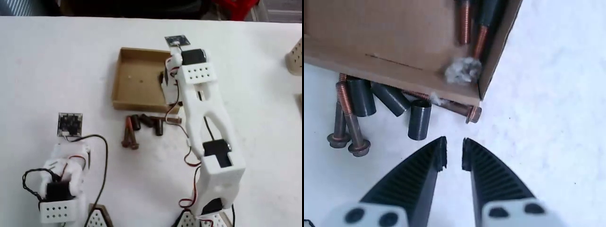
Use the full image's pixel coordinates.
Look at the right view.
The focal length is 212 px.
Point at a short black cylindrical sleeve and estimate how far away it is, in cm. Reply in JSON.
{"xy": [419, 120], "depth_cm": 18.1}
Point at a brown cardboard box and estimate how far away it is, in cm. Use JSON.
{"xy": [399, 66], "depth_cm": 17.1}
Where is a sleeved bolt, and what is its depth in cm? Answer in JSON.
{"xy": [488, 14], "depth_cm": 14.9}
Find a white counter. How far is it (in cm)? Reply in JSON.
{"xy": [549, 94], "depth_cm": 18.9}
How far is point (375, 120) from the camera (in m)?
0.206
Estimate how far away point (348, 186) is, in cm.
24.0
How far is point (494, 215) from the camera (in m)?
0.074
